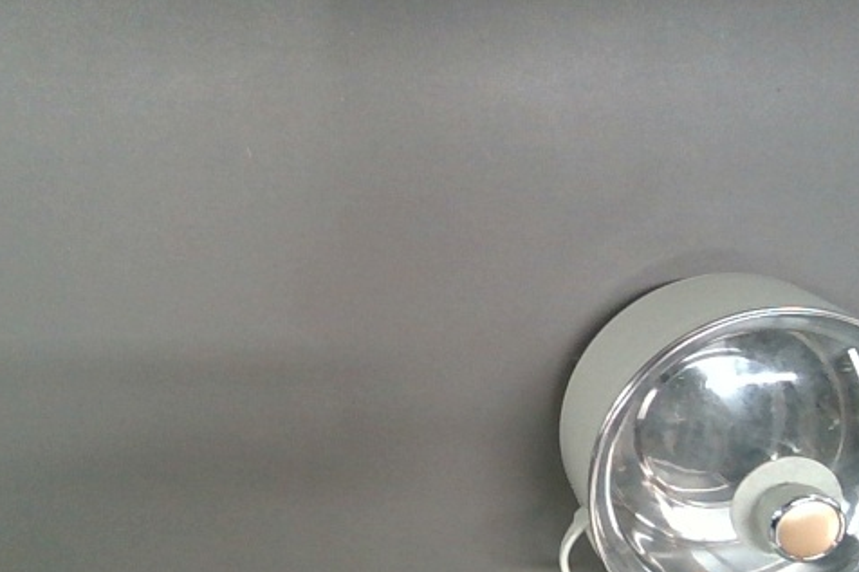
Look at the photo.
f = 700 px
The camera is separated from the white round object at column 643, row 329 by 19 in.
